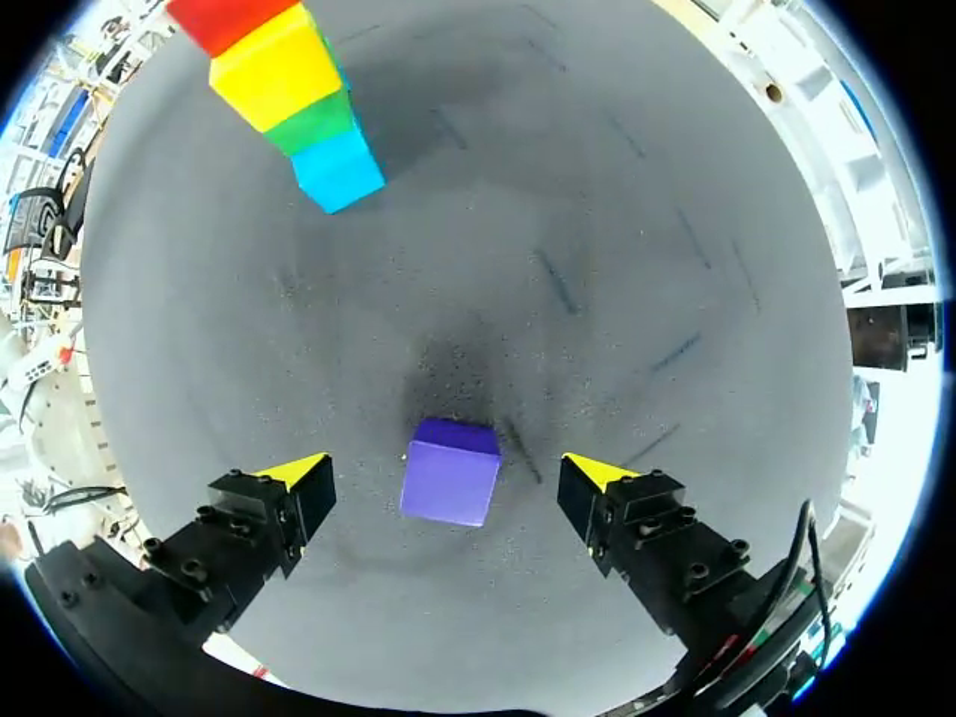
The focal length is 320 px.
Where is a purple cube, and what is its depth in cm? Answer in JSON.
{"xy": [450, 471], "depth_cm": 9.7}
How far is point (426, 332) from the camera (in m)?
0.13
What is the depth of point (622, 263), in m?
0.12
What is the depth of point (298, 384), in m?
0.13
